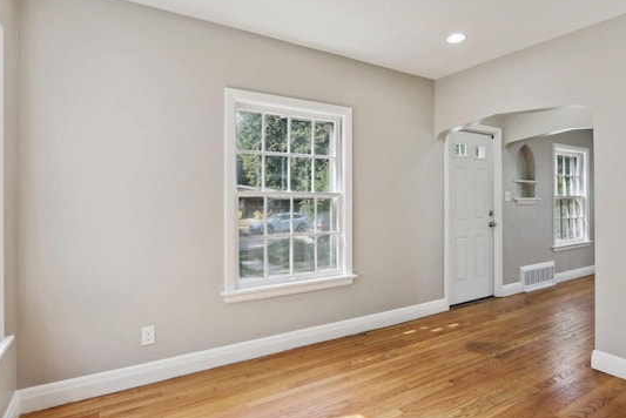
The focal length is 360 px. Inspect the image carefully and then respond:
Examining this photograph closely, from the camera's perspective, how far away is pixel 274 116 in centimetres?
308

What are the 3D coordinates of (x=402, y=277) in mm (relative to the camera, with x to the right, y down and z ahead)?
(940, 716, 3805)

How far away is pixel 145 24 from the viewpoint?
2.53 metres

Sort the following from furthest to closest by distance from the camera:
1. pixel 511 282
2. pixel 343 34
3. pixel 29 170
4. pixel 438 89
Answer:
pixel 511 282, pixel 438 89, pixel 343 34, pixel 29 170

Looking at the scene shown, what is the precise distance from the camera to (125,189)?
2.50 meters

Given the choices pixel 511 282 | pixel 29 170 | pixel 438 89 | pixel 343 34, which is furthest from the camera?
pixel 511 282

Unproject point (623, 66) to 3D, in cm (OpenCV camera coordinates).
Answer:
(224, -103, 250)

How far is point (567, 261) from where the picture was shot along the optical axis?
5513mm

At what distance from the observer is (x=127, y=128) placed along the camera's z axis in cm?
249

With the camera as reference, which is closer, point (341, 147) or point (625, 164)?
point (625, 164)

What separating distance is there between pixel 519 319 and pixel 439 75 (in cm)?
273

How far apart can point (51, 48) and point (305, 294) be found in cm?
251

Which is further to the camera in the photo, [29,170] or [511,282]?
[511,282]

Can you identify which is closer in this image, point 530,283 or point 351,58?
point 351,58

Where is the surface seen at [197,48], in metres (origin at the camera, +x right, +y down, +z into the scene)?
(-0.86, -1.20, 2.71)

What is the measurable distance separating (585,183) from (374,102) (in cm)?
465

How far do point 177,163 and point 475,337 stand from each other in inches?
117

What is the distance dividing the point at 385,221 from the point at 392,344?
116cm

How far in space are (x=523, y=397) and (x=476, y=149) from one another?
3062 millimetres

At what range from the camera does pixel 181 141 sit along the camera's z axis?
2.66 meters

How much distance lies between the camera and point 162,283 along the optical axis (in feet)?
8.63

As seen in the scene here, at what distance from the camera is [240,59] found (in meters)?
2.87

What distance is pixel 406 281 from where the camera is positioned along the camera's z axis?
3.84 m
